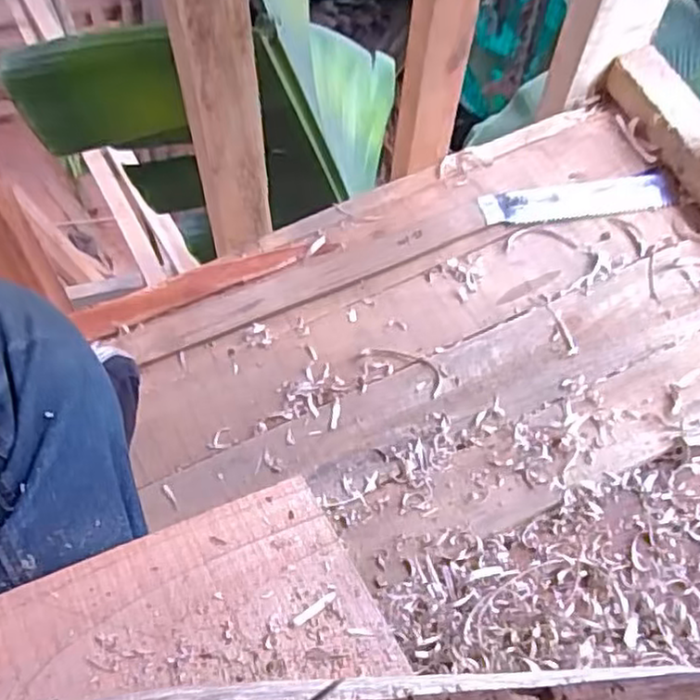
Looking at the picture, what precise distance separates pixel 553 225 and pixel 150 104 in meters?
0.49

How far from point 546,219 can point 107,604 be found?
0.57 m

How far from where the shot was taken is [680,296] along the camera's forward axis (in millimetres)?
678

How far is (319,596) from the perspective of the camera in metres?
0.35

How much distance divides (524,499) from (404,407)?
13.4 centimetres

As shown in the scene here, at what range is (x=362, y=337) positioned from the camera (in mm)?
657

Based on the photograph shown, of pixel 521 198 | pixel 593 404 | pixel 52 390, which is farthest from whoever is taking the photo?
pixel 521 198

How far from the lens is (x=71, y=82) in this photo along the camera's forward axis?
2.808 feet

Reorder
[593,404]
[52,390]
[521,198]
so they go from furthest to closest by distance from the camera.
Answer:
[521,198] > [593,404] > [52,390]

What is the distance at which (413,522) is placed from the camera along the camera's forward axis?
55.7 centimetres

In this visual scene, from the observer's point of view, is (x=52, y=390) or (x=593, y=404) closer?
(x=52, y=390)

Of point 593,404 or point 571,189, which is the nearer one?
point 593,404

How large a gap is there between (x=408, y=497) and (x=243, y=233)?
30.7cm

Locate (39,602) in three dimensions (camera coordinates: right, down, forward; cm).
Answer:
(-16.3, 13.2, 33.2)

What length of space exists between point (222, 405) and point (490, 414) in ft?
0.80

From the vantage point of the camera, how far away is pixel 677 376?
0.63m

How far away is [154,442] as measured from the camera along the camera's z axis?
597 mm

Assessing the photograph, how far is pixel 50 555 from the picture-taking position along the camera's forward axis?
1.163ft

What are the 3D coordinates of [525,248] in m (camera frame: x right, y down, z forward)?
(0.171, -0.087, 0.712)

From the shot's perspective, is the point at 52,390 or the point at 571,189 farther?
the point at 571,189

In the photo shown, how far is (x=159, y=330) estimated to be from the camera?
647 mm

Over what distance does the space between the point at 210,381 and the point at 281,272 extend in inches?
5.09

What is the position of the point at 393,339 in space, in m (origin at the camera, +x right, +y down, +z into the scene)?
(0.040, -0.001, 0.656)
